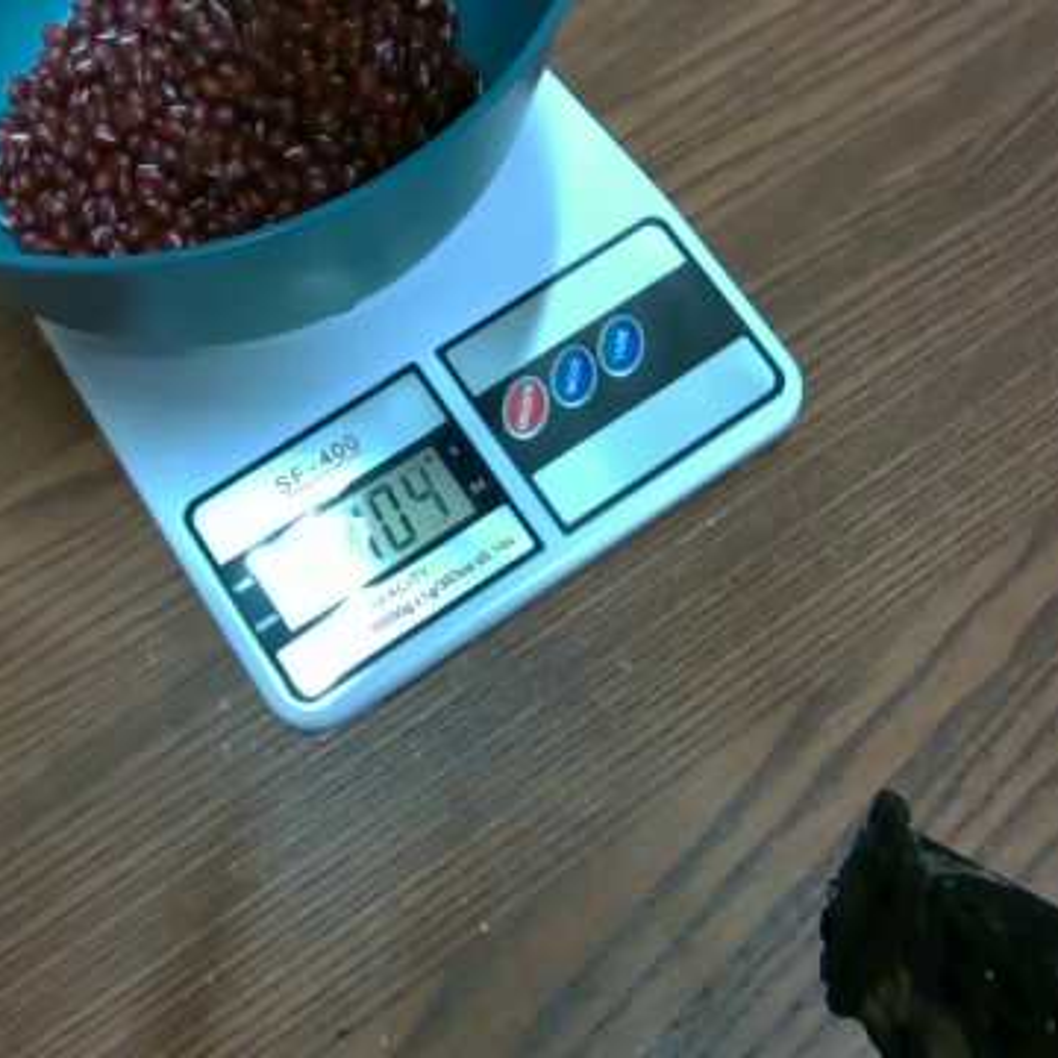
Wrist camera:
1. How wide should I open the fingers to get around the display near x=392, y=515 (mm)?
20 millimetres.
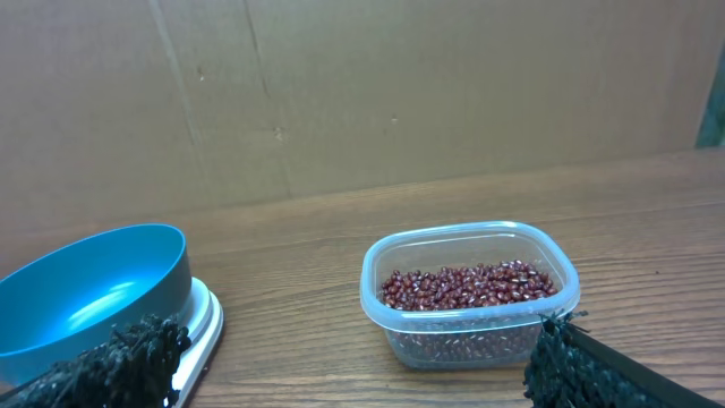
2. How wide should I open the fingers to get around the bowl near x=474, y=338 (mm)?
152 millimetres.
